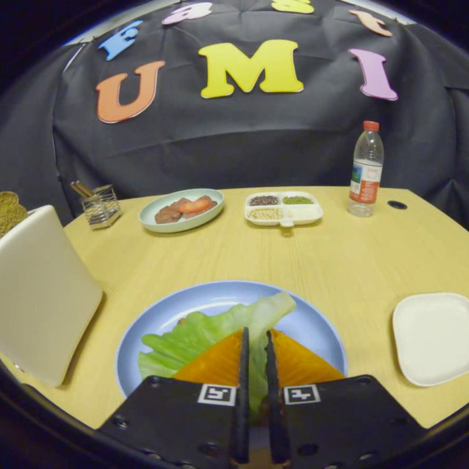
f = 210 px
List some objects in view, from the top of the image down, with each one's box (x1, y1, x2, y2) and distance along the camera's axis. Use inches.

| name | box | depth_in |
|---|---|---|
| plastic bottle | [347, 121, 384, 217] | 14.0 |
| metal wire basket | [81, 185, 121, 229] | 15.8 |
| light green plate | [139, 188, 224, 233] | 17.4 |
| white divided tray | [244, 191, 323, 227] | 16.4 |
| tomato slice | [178, 198, 210, 213] | 18.2 |
| cooked meat | [154, 206, 182, 224] | 17.8 |
| blue plate | [116, 281, 347, 397] | 7.3 |

